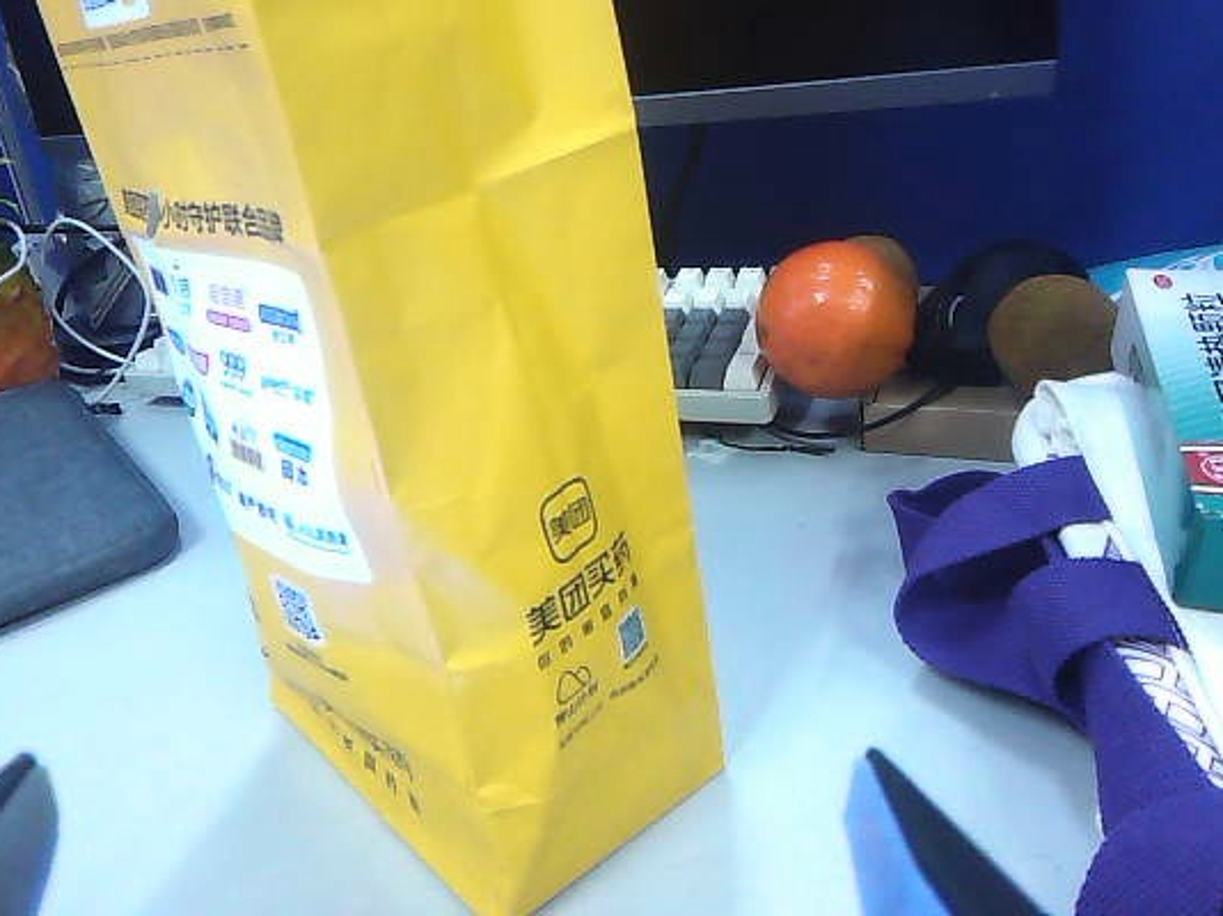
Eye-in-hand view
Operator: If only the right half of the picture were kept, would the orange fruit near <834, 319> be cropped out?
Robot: no
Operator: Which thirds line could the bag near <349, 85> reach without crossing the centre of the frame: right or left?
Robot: left
